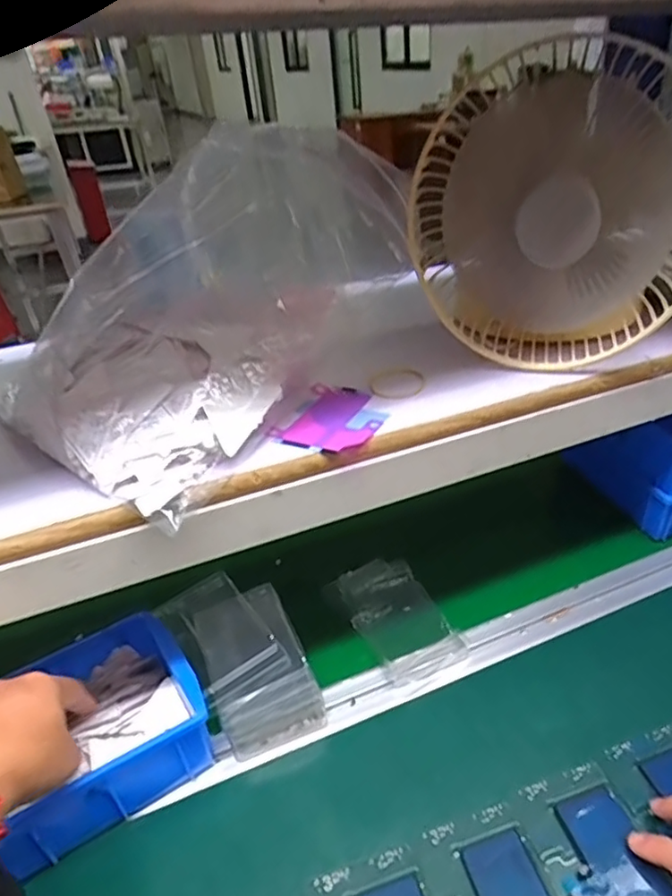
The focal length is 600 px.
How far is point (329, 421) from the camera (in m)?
0.411
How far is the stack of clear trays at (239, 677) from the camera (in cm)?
50.3
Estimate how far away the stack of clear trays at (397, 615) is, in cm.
55.6
